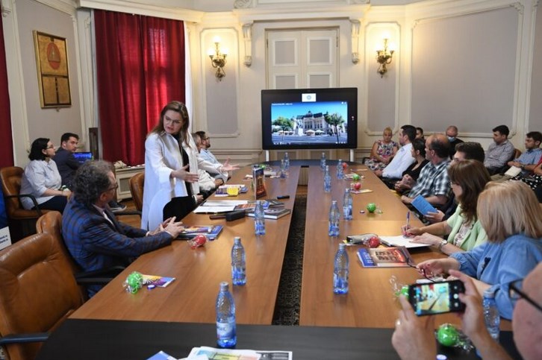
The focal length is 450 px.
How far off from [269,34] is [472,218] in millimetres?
5763

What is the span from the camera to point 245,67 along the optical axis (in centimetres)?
736

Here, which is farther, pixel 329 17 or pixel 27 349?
pixel 329 17

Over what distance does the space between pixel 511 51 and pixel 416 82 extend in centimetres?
144

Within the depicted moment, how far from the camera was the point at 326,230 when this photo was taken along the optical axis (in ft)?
8.44

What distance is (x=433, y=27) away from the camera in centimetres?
685

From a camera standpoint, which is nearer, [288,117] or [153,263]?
[153,263]

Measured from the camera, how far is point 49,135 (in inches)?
214

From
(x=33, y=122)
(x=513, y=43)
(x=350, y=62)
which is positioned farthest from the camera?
(x=350, y=62)

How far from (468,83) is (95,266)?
6.09 m

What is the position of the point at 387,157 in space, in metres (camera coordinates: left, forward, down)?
(-1.78, 6.89, -0.34)

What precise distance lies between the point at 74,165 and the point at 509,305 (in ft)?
15.8

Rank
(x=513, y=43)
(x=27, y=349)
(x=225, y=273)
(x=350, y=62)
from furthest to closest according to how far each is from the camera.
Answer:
(x=350, y=62), (x=513, y=43), (x=225, y=273), (x=27, y=349)

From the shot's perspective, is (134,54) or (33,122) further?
(134,54)

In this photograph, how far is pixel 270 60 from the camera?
7406mm

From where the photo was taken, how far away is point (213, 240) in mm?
2420

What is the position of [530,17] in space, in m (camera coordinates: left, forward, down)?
(-3.38, 5.85, -2.12)

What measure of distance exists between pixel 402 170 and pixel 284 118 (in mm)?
2405

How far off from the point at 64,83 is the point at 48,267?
14.9 feet

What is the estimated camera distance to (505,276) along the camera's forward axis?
62.1 inches

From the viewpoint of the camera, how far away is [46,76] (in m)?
5.34

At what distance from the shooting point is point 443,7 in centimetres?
665

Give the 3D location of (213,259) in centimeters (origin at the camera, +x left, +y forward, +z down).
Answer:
(27, 212, 37)
